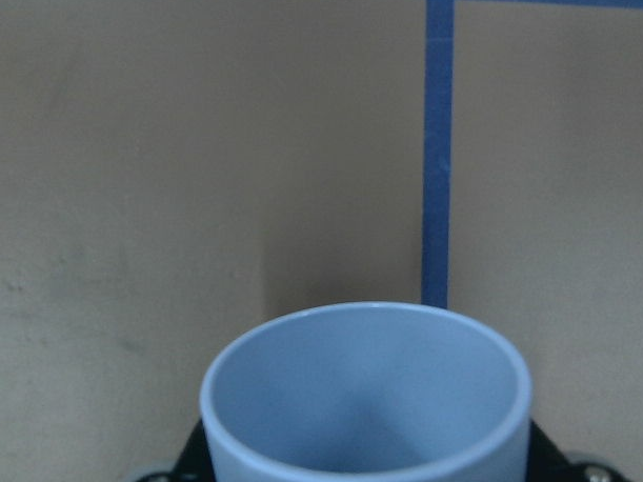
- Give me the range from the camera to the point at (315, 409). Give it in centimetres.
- approximately 16.5 centimetres
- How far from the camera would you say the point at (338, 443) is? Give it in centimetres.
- approximately 16.8 centimetres
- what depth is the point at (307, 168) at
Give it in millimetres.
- approximately 168 millimetres
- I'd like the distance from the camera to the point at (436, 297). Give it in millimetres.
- approximately 177 millimetres
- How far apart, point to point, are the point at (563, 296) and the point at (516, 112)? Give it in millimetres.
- approximately 70 millimetres
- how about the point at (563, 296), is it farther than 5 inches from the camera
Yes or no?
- yes
